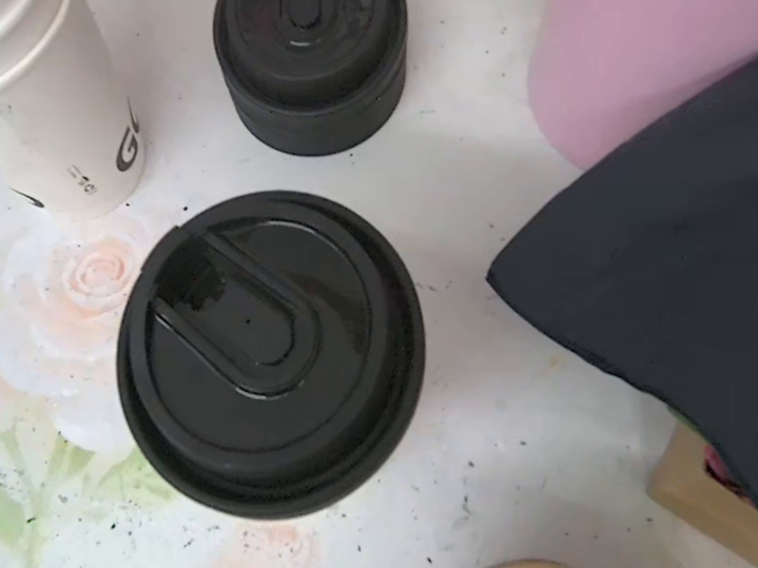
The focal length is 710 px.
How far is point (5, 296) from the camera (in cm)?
33.9
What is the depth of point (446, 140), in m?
0.34
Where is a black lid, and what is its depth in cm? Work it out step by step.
Pixel: (269, 332)
Edges: (271, 192), (271, 517)
Apparent span = 517 − 192 = 325 px
True span ≈ 8.4 cm
Distance from the camera = focal length × true span / apparent span = 710 × 8.4 / 325 = 18.4 cm
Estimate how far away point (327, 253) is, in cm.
20.0
